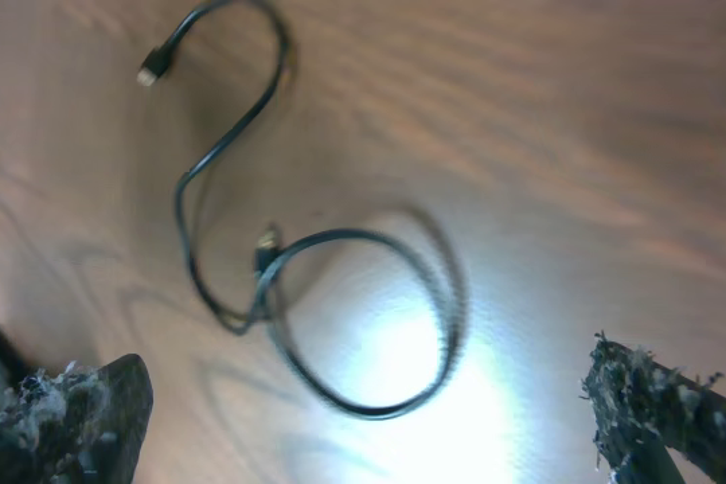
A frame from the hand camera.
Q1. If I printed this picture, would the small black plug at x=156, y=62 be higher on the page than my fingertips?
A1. yes

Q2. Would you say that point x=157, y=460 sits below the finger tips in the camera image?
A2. yes

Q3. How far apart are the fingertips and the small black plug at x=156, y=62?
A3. about 0.344 metres

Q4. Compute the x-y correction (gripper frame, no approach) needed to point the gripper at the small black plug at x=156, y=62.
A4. left by 0.162 metres / up by 0.057 metres

